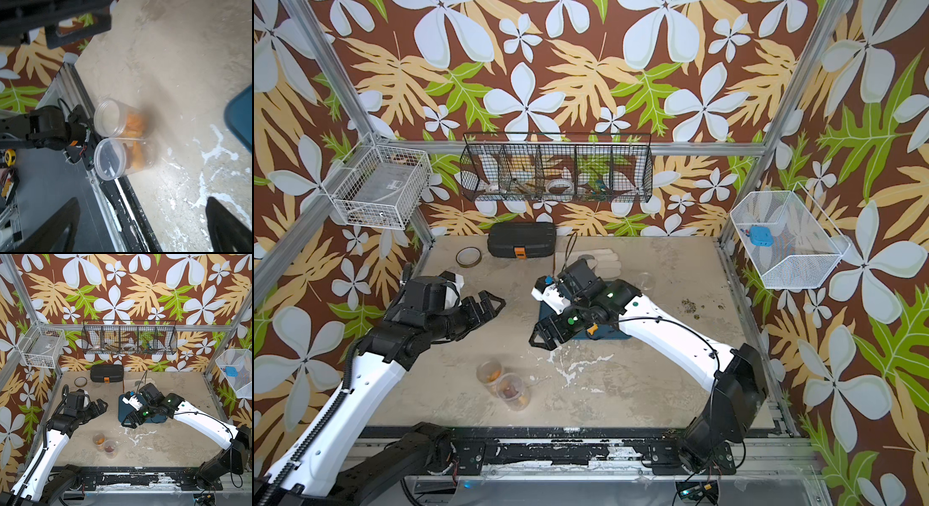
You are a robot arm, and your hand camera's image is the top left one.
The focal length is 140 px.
Along the approach vector, what's the offset from the TCP to the open-mouthed jar near column 113, row 117?
A: 10 cm
B: 4 cm
C: 16 cm
D: 6 cm
-> C
To get my fingers lined up with the open-mouthed jar near column 113, row 117, which way and how far do I move sideways?
A: left: 5 cm
B: right: 5 cm
-> A
